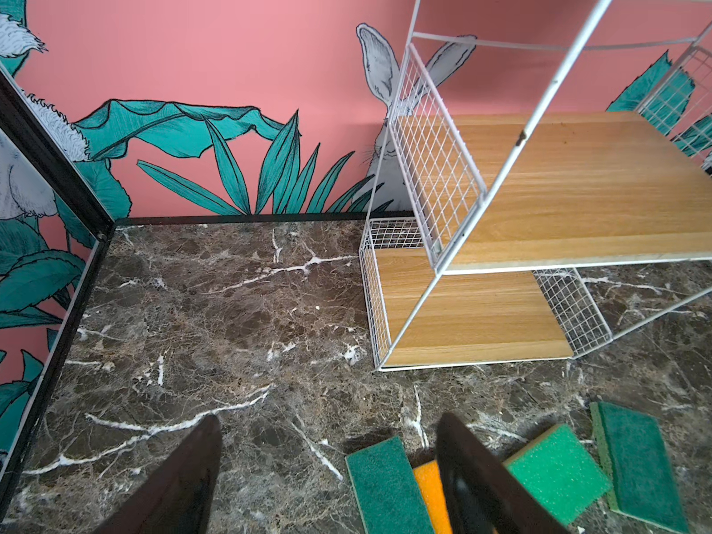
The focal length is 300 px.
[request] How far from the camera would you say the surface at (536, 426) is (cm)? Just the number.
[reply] 43.3
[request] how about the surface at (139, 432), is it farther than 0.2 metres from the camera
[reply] yes
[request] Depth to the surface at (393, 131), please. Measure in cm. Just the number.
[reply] 33.9
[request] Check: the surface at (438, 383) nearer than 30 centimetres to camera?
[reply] no
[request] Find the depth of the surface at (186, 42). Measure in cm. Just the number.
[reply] 34.4
